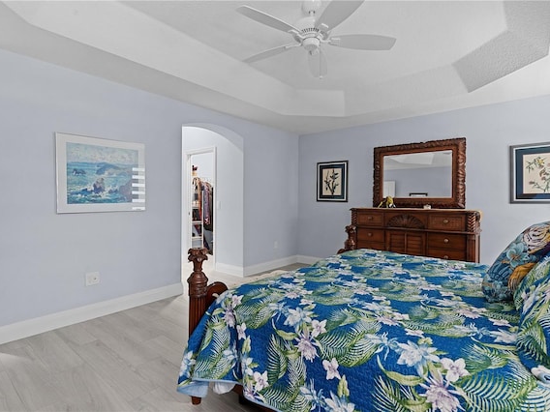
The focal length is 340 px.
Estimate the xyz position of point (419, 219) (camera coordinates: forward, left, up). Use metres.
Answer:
(4.28, -1.84, -0.17)

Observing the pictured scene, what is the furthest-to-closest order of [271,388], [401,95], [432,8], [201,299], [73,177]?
1. [401,95]
2. [73,177]
3. [432,8]
4. [201,299]
5. [271,388]

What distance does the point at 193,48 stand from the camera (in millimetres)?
3218

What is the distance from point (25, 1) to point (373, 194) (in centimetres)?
441

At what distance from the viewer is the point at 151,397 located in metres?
2.01

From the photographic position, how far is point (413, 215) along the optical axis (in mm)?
4331

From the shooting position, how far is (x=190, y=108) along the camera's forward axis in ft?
13.7

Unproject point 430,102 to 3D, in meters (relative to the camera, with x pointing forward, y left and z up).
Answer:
(4.07, -1.88, 1.26)

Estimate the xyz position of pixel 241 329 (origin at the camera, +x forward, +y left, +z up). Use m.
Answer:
(1.68, 0.17, -0.62)

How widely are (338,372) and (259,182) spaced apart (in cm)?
416

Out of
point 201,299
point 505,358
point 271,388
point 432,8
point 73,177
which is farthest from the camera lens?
point 73,177

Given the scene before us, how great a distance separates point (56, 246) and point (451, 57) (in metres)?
4.26

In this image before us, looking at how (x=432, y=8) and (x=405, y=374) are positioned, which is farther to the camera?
(x=432, y=8)

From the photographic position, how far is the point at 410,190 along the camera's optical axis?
476 cm

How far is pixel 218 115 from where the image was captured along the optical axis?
179 inches

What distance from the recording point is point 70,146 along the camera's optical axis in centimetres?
309

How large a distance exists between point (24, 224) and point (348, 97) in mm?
3948

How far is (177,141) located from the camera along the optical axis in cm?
405

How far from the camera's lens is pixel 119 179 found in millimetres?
3471

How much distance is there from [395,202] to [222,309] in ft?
12.1

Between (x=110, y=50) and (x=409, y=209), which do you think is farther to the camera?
(x=409, y=209)

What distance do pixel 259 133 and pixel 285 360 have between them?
4.16 metres

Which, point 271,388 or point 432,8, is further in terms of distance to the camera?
point 432,8
